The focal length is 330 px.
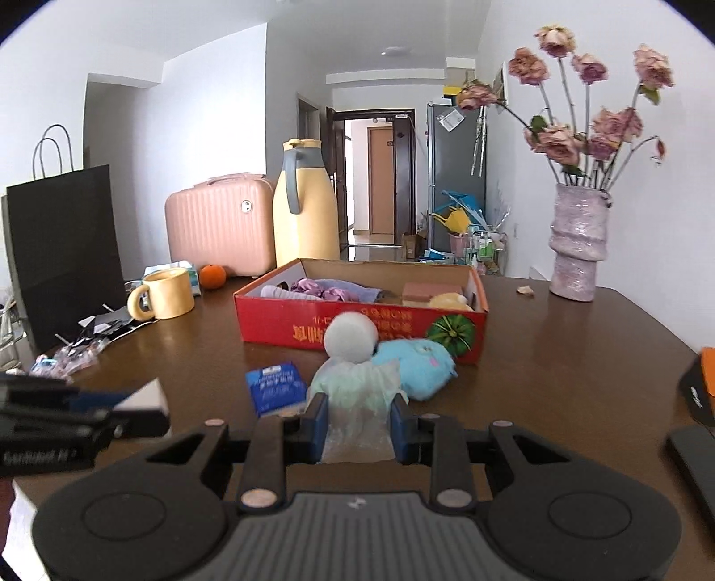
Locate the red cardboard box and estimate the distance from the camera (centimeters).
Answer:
(279, 322), 43.3 centimeters

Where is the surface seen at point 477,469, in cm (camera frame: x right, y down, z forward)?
(8.7, 10.8, 21.7)

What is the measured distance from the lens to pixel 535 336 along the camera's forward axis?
1.512 feet

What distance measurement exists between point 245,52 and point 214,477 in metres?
3.58

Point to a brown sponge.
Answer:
(429, 293)

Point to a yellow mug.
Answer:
[166,293]

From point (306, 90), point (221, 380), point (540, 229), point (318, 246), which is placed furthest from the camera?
point (306, 90)

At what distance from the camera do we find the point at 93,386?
0.34 m

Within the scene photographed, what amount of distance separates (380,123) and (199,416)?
17.420 ft

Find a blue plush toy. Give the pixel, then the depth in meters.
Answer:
[416,367], 0.330 meters

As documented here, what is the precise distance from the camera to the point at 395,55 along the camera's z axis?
312.7cm

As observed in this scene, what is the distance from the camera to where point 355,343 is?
376 millimetres

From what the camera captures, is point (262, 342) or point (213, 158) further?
point (213, 158)

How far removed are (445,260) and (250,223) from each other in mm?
2509

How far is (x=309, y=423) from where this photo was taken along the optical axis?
0.331ft

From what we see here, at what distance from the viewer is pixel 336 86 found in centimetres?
405.6

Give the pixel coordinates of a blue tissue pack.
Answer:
(275, 387)

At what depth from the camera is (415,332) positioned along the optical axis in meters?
0.39

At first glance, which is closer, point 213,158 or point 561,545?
point 561,545

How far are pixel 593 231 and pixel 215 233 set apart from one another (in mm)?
843

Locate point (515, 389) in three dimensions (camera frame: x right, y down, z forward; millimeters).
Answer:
(175, 75, 341)

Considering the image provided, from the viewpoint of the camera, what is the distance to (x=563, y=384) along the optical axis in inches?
13.41
